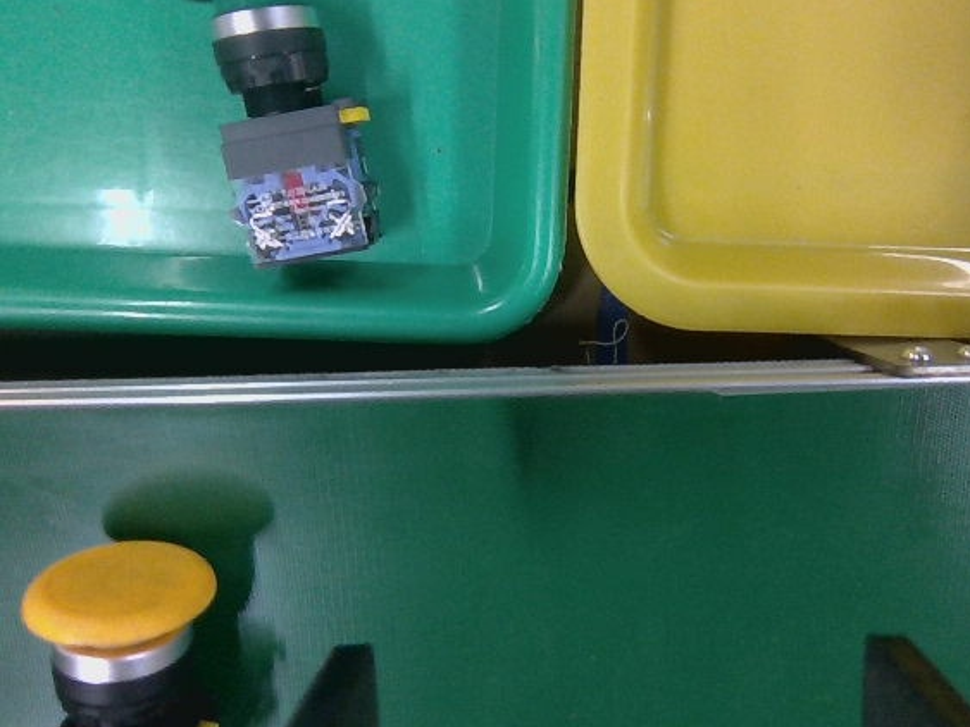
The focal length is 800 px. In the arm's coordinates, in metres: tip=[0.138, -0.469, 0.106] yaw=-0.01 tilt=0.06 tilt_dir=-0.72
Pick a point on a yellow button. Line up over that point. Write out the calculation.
Yellow button: pixel (128, 593)
Going straight down, the gripper lands at: (594, 572)
Error right in the picture ≈ -0.108 m
Error up in the picture ≈ 0.006 m (measured in the arm's xy plane; from this camera angle, the point appears below the landing spot)
Picture right, in the arm's axes = (cos(yaw), sin(yaw)) = (cos(-0.01), sin(-0.01)) = (1.000, -0.010)
Picture up, in the arm's axes = (-sin(yaw), cos(yaw)) = (0.010, 1.000)
Move = error right · picture right + error up · picture up = -0.108 · (1.000, -0.010) + 0.006 · (0.010, 1.000) = (-0.108, 0.007) m
Target = tip + move = (0.138, -0.469) + (-0.108, 0.007) = (0.030, -0.462) m
Length of the move = √((-0.108)² + 0.007²) = 0.108 m
Lined up to begin with (within 0.02 m)? 0.108 ≥ 0.02, so no
